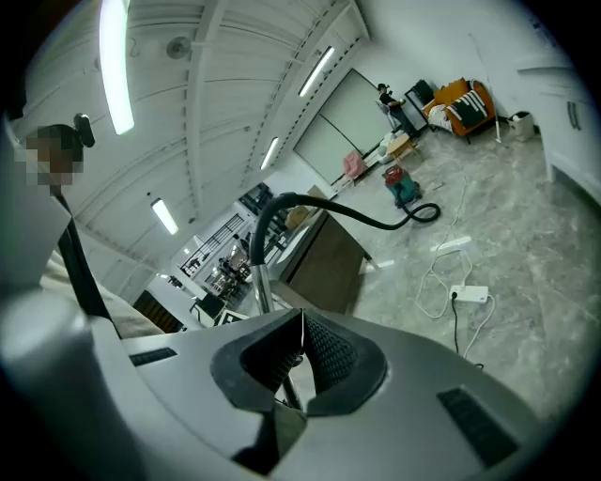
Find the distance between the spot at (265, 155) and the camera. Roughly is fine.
about 3.63 m

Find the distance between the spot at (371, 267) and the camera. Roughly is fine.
about 1.34 m

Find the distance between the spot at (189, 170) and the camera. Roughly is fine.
about 1.99 m

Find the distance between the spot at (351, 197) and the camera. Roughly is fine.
about 3.71 m

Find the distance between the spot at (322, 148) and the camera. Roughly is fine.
about 4.54 m

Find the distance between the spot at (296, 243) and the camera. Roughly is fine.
about 1.10 m

